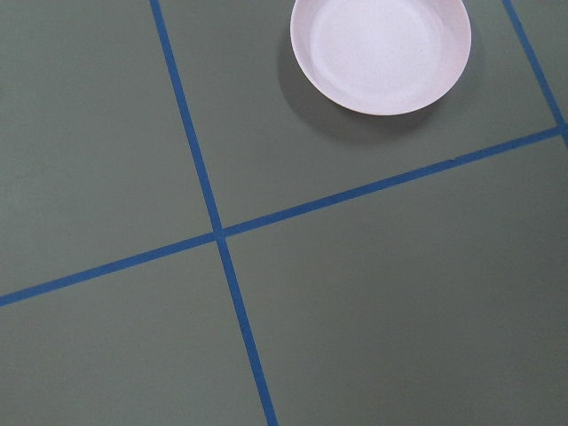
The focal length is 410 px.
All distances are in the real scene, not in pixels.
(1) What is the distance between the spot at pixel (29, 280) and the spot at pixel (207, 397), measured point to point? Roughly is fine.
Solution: 23 centimeters
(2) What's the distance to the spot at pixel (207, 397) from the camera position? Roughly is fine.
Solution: 42 centimeters
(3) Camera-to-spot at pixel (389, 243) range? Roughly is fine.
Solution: 45 centimeters
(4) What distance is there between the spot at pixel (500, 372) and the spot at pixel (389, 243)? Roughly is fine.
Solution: 17 centimeters
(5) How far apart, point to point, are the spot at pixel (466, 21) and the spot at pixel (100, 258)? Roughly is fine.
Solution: 49 centimeters
